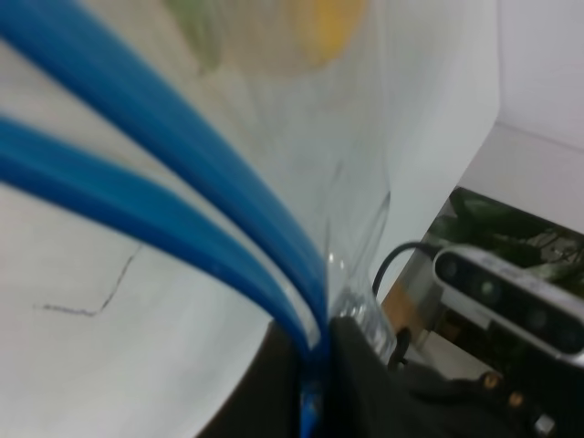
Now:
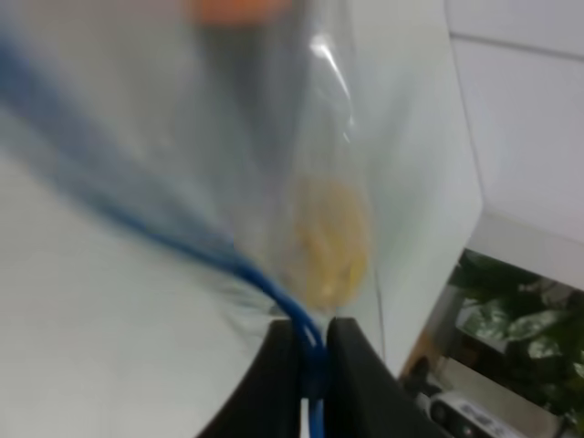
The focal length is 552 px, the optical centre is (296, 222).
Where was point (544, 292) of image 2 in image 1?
[543, 247]
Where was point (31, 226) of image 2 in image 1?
out of view
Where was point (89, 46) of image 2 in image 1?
out of view
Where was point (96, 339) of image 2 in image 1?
out of view
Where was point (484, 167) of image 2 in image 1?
[501, 44]
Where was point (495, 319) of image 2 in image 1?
hidden
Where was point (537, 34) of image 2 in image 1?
out of view
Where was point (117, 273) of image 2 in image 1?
out of view
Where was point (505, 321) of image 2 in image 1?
hidden
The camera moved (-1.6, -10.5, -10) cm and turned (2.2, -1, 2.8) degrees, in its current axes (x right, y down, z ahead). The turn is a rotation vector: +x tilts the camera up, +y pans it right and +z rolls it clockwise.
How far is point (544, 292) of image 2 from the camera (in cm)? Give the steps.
In image 1: (543, 247)
Lens distortion: small
Corrected for the turn = (543, 247) rotated by (-2.2, 1, -2.8) degrees = (557, 256)
Parallax in y = 256 - 292 = -36 px
Pixels from centre = 256 - 222 = 34 px
Depth = (focal length × move down - pixels from centre × move ahead) / parallax = (552 × (-10.5) - 34 × (-10)) / (-36) = (-5796 - (-340)) / (-36) = -5456 / (-36) = 151.6 cm
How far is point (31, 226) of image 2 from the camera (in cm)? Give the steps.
In image 1: out of view, so can't triangulate
Depth by eye ≈ 18.8 cm
